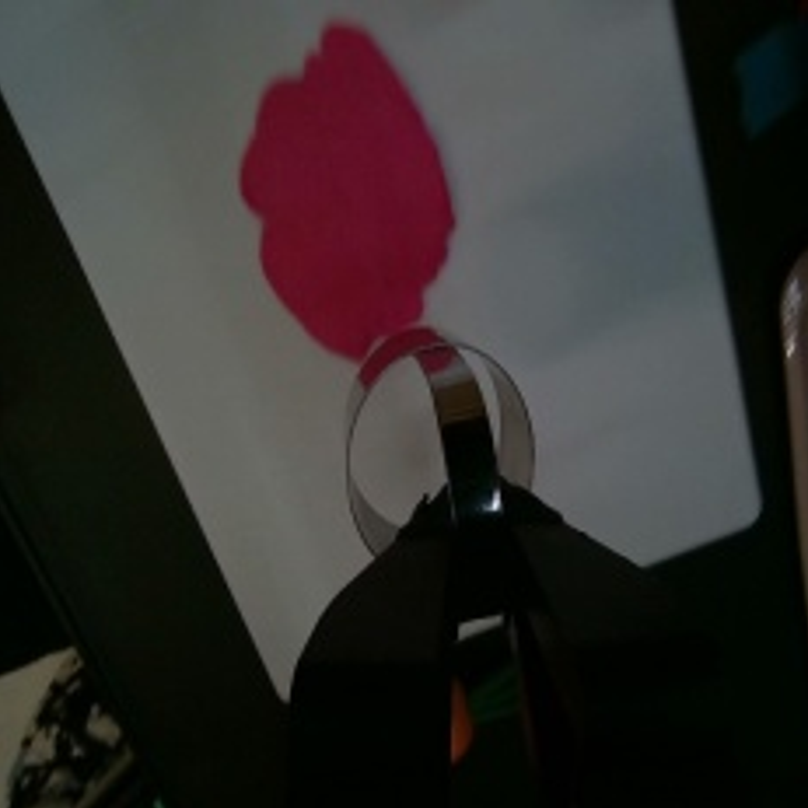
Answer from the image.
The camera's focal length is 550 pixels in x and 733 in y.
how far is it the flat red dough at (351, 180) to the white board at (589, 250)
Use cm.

10.7 centimeters

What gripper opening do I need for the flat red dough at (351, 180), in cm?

8.3 centimeters

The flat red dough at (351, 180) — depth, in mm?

239 millimeters

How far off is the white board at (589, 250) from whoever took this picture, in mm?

240 millimeters

